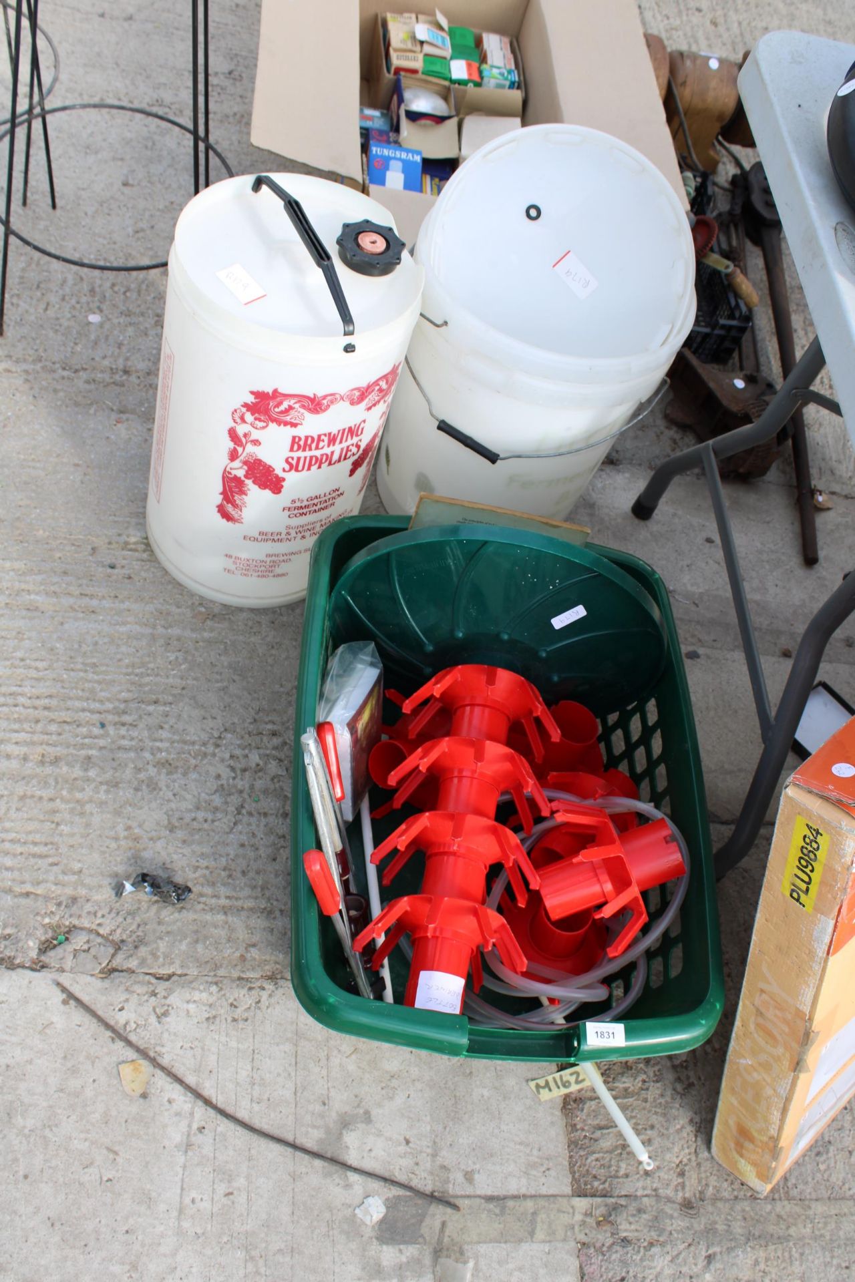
Would the white plastic siphon tube located at x=375, y=886 be more than 0.7 m from the camera in this shot? Yes or no? -> Yes
I want to know how far the white bucket lid located at x=563, y=253 is from the camera. In metres, please. Digits only. -> 1.57
the camera and the black metal rod located at x=786, y=368 less than 1 m apart? Yes or no? -> No
Length of the straight line joining the white plastic siphon tube located at x=375, y=886 and the black metal rod located at x=786, y=368? In metres, please. Digits only. -> 0.95
What is the Euclidean distance between the white bucket lid located at x=563, y=253 and the white plastic bucket located at x=269, y=388? In metres, please. Digits only. -> 0.41
Looking at this photo, would you say the white plastic bucket located at x=269, y=388 is nearer to the camera than the surface at x=116, y=485? Yes or no? -> Yes
Quick check: how far is the surface at x=94, y=564 from the surface at x=155, y=933? In metres, please. Digits only. -> 0.44
